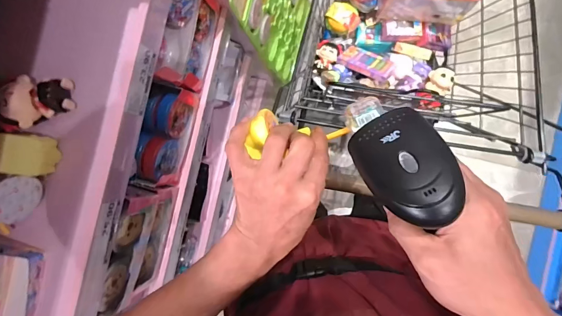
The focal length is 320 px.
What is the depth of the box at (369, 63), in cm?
86.1
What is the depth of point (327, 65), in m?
0.862
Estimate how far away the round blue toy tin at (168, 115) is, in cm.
65.6
